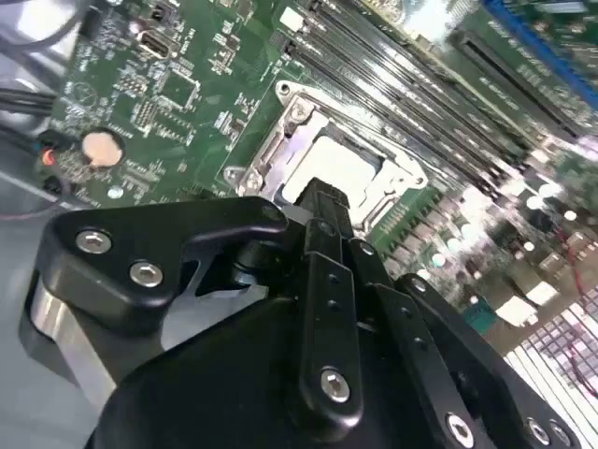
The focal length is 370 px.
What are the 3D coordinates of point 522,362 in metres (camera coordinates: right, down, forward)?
(0.144, 0.090, 0.235)

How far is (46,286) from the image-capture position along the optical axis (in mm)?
71

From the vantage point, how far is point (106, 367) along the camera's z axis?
0.064 metres

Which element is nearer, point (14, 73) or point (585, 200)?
point (14, 73)

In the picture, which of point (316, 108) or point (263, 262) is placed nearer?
point (263, 262)

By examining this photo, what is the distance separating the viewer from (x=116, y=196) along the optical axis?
0.715ft

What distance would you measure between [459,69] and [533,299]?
0.497ft

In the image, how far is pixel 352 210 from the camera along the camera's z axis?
22.2 centimetres

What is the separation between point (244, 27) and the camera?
0.177 meters

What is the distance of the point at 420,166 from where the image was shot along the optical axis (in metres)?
0.216

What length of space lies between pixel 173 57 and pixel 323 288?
152 millimetres

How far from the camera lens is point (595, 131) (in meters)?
0.209

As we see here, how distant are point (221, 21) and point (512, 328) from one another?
0.854 ft

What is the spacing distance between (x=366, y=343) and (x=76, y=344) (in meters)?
0.062

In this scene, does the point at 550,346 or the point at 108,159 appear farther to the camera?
the point at 550,346

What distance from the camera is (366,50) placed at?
0.595ft

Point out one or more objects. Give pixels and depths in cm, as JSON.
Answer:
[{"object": "cpu", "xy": [332, 169], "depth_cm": 20.7}]

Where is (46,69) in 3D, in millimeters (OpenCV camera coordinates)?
(-136, -82, 197)
